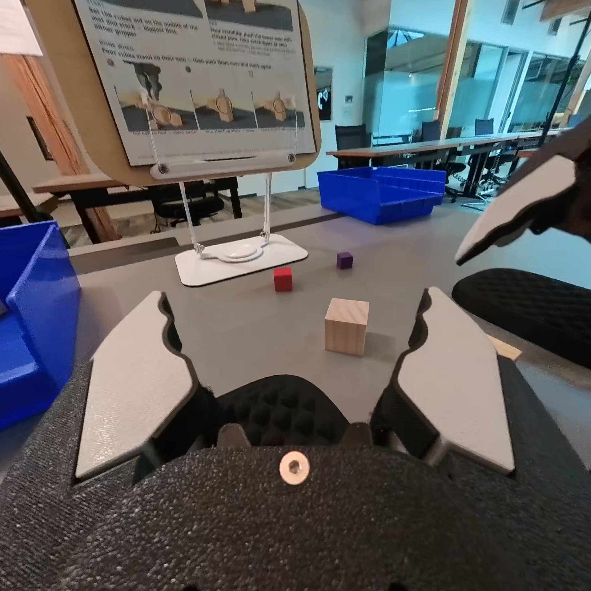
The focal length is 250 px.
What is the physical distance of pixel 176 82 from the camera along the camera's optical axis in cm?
32.0

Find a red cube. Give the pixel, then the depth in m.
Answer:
[283,279], 0.346 m

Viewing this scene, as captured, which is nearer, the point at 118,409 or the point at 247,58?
the point at 118,409

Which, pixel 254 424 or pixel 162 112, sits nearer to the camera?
pixel 254 424

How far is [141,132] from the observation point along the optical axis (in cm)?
31.3

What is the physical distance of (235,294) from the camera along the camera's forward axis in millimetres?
357

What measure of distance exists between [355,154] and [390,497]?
269.1cm

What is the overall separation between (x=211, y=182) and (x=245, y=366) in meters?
1.761

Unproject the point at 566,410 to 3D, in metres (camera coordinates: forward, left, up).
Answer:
(0.185, -0.202, -0.086)

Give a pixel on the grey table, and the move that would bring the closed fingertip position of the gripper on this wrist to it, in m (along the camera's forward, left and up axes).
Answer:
[239,335], offset (0.132, 0.062, -0.054)

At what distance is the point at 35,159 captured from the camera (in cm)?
361.0

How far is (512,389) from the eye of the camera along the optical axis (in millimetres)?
68

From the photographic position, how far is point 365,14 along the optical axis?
14.199ft

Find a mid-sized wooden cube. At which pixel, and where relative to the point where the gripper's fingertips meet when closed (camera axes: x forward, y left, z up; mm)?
(347,326), offset (84, -48, -37)

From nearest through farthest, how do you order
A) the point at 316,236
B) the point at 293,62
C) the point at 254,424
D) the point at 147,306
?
the point at 147,306, the point at 254,424, the point at 293,62, the point at 316,236

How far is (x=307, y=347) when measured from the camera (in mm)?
257

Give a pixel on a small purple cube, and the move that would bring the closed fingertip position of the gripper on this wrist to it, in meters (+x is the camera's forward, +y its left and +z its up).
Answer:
(344, 260), offset (0.255, -0.079, 0.048)

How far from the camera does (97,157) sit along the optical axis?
30.2 cm

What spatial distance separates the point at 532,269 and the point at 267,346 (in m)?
0.412

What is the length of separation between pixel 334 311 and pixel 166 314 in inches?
6.55

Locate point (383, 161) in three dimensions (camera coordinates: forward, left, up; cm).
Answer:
(228.1, -81.4, 123.3)
